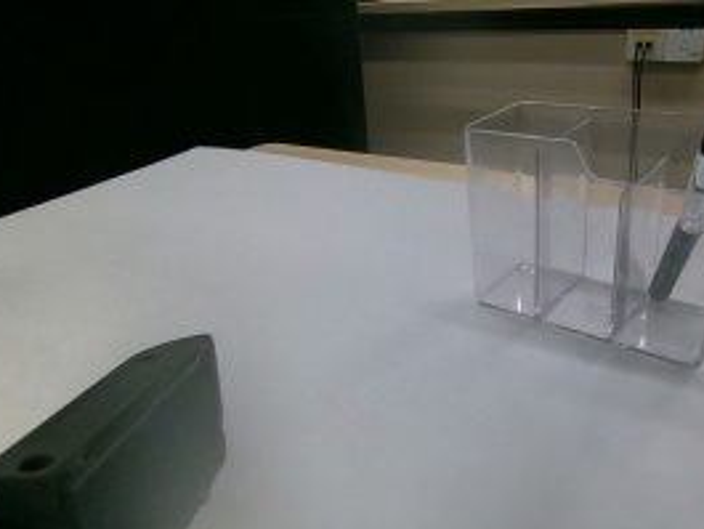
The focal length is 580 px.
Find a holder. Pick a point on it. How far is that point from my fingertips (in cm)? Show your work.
Where the fingertips would meet: at (482, 362), depth ≈ 11.2 cm
Holder: at (580, 168), depth ≈ 25.2 cm
Forward = object depth - fingertip depth = 25.2 - 11.2 = 14.0 cm
Right of the fingertips ≈ 5.4 cm
Down from the fingertips ≈ -7.4 cm
Total distance = √(forward² + right² + down²) = √(14.0² + 5.4² + (-7.4)²) = 16.7 cm
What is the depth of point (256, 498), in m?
0.227
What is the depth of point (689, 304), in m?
0.253
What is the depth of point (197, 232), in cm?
46.7
